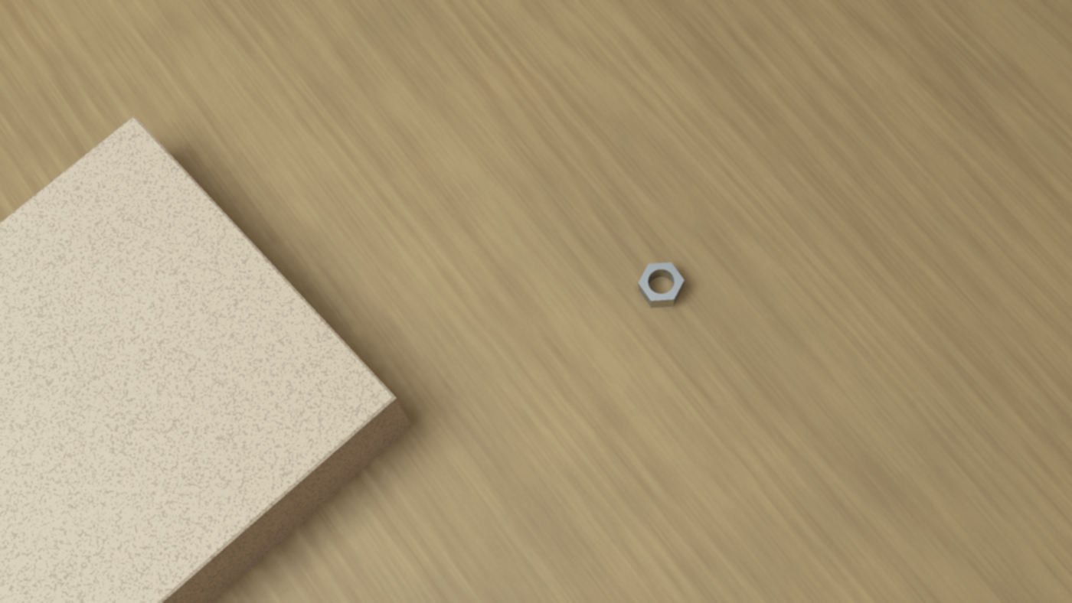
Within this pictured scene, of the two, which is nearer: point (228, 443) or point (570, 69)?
point (228, 443)

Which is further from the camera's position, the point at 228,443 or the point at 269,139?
the point at 269,139

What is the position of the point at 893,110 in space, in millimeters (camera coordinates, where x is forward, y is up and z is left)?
(539, 64, -120)

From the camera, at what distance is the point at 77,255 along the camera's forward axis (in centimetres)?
50.9

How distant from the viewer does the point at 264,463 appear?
479 mm

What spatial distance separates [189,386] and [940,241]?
0.244 metres

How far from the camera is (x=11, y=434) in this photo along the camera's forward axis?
489 millimetres

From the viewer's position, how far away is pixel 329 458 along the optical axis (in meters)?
0.481

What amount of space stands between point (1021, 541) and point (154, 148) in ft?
0.981

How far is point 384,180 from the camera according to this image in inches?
21.46

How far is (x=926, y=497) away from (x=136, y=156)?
0.273 metres

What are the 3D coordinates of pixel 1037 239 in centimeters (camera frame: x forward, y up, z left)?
(51.8, 2.0, -16.2)

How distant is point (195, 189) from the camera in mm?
514

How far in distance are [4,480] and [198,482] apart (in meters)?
0.060

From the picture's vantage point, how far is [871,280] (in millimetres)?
518

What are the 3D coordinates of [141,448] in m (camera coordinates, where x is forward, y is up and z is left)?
(0.484, -0.044, 0.119)

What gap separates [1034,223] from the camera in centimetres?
52.0

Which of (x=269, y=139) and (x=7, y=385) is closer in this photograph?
(x=7, y=385)

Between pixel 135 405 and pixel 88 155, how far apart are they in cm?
8.9

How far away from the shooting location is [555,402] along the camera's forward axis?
0.512 m

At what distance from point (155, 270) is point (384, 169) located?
0.088 m
